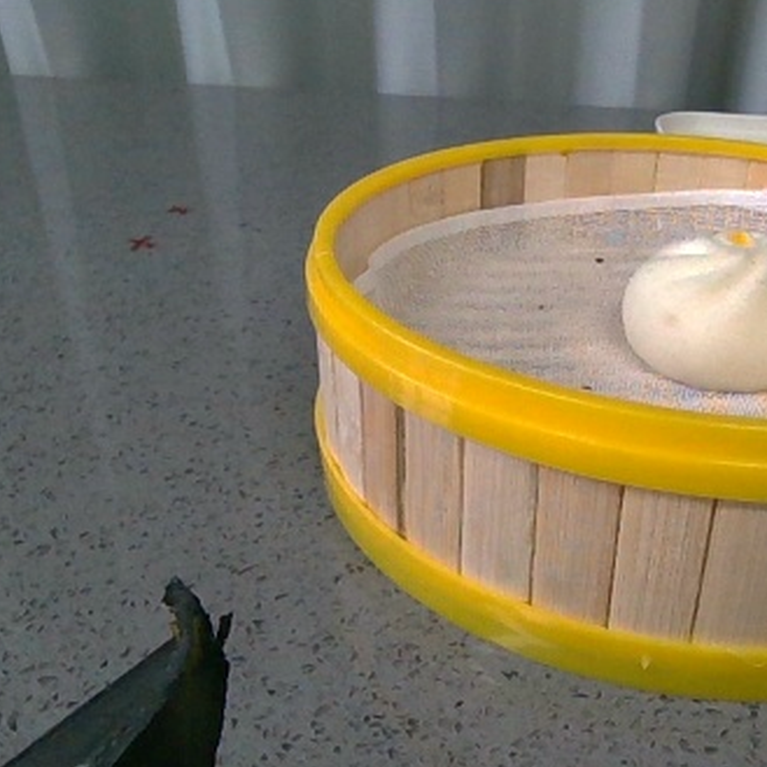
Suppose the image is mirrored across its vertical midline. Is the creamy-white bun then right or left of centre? left
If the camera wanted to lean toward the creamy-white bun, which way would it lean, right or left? right
